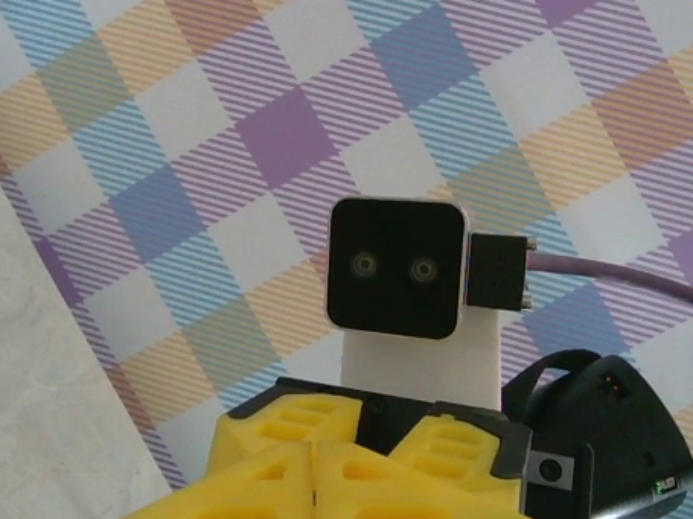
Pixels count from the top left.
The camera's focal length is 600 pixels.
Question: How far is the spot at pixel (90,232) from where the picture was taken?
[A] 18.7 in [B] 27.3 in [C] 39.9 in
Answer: [B] 27.3 in

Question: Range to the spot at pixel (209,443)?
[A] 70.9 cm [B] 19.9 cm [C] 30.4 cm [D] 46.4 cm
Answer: [A] 70.9 cm

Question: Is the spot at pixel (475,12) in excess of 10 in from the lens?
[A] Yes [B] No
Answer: [A] Yes

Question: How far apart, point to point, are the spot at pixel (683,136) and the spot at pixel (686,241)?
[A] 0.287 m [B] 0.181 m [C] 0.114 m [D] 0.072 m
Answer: [C] 0.114 m

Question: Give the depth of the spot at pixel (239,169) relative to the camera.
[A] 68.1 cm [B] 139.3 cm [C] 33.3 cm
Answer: [A] 68.1 cm

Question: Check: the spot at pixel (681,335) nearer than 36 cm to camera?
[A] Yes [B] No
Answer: [B] No

